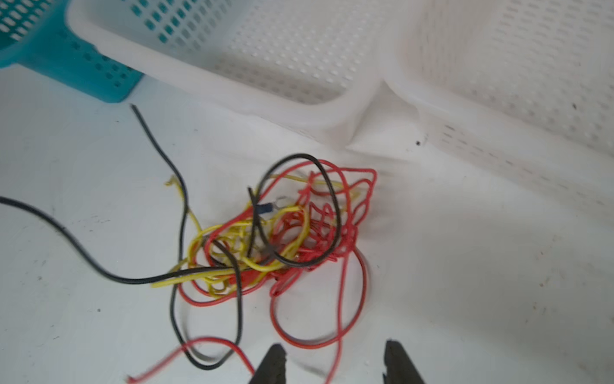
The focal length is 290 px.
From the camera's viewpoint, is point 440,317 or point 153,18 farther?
point 153,18

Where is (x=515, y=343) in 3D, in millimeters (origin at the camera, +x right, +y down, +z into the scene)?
(140, 96, 181)

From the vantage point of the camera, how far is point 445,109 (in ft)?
0.436

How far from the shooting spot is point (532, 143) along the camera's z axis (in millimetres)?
118

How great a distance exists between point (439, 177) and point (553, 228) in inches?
3.43

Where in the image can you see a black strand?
(121, 280)

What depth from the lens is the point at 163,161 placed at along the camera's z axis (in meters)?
0.313

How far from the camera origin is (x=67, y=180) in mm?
337

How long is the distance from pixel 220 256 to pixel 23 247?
22.9cm

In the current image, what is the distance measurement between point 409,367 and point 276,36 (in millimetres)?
328

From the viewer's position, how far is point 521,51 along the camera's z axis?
23.9 centimetres

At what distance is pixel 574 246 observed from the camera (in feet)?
0.620

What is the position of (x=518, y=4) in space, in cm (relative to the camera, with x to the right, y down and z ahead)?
(19.9, -16.5, 25.4)

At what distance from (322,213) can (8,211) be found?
346mm

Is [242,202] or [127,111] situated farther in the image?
[127,111]

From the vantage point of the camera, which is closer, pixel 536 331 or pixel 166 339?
pixel 536 331

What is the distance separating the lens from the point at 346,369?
0.672 ft

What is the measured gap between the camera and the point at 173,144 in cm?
31.7
